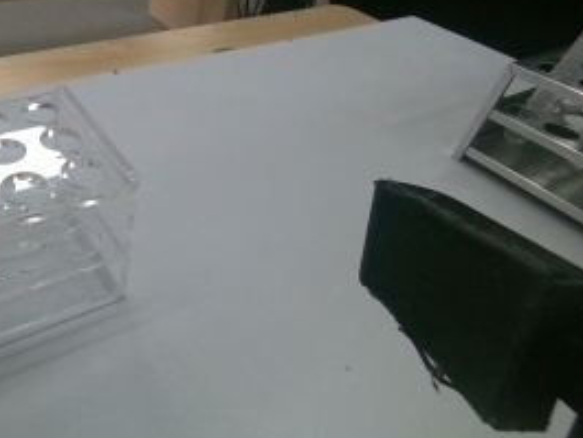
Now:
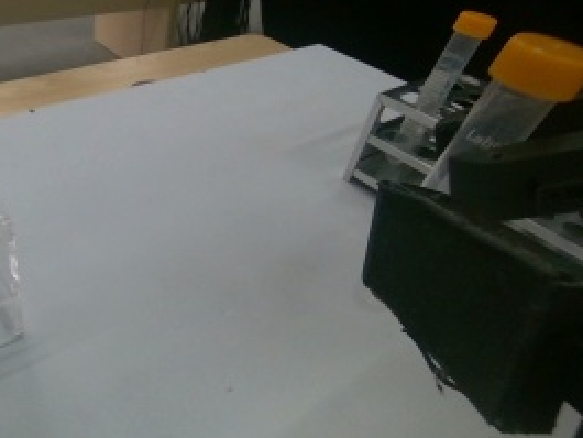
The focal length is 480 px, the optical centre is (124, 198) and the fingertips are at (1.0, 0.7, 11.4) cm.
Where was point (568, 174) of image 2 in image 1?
out of view
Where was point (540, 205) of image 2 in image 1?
out of view
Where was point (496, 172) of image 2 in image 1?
out of view
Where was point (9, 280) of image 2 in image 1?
[122, 238]
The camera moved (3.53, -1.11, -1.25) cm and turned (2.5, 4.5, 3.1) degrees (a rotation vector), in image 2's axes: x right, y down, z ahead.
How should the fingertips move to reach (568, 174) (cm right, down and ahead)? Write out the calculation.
Match in image 1: out of view, so can't triangulate
Depth by eye ≈ 12.9 cm
Right of the camera ≈ 12.1 cm
Down from the camera ≈ -0.6 cm
From the fingertips = (right, down, depth) - fingertips = (12.1, -0.6, 12.9) - (1.0, 0.7, 11.4) = (11.1, -1.3, 1.5) cm
Between the fingers? no
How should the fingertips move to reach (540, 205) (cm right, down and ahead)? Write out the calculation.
Match in image 1: out of view, so can't triangulate
Depth by eye ≈ 13.4 cm
Right of the camera = (x - centre x) × depth / focal length = (540 - 124) × 13.4 / 480 = 11.6 cm
Down from the camera = (y - centre y) × depth / focal length = (205 - 198) × 13.4 / 480 = 0.2 cm
From the fingertips = (right, down, depth) - fingertips = (11.6, 0.2, 13.4) - (1.0, 0.7, 11.4) = (10.6, -0.5, 2.0) cm
Between the fingers? no
